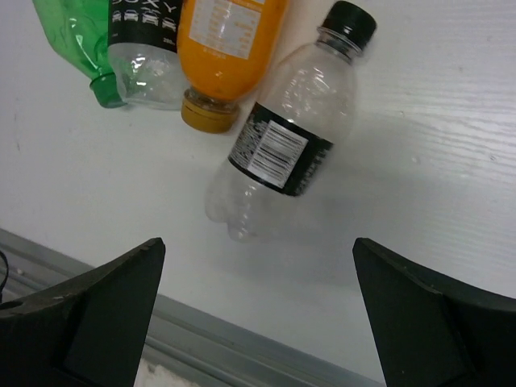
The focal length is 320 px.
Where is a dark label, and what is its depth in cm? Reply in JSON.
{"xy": [280, 155], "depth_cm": 18.4}
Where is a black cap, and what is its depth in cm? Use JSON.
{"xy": [347, 19], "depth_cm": 17.5}
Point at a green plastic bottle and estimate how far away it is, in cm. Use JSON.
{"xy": [74, 24], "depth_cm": 25.5}
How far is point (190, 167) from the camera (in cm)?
27.6
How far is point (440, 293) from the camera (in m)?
0.08
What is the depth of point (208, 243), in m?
0.28
